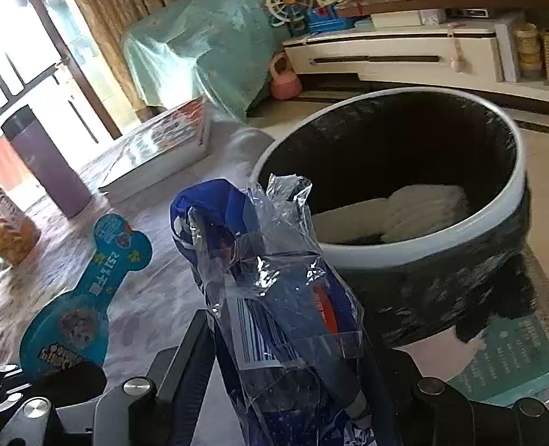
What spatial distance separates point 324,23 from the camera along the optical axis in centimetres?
144.3

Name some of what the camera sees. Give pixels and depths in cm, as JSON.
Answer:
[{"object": "blue plastic wrapper", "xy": [283, 350], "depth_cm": 9.2}]

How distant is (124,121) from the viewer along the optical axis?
2.341m

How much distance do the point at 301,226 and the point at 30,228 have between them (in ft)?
1.786

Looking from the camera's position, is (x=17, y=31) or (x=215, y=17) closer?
(x=215, y=17)

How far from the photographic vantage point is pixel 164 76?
181.5 cm

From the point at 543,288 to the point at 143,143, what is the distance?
596 millimetres

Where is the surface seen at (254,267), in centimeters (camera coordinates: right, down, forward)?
(-0.6, 1.3, 10.6)

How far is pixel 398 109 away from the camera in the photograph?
0.932ft

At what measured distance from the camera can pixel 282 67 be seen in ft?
5.575

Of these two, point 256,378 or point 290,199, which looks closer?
point 256,378

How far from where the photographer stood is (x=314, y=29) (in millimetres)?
1503

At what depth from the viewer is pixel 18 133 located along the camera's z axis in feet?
1.302

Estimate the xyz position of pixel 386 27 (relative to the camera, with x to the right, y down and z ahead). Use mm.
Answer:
(431, -761, 1184)

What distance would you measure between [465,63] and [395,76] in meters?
0.328

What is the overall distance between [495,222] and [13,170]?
11.743 feet

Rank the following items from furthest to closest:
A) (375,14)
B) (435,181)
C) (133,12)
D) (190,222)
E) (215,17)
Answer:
(133,12)
(215,17)
(375,14)
(435,181)
(190,222)

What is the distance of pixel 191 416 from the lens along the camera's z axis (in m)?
0.079
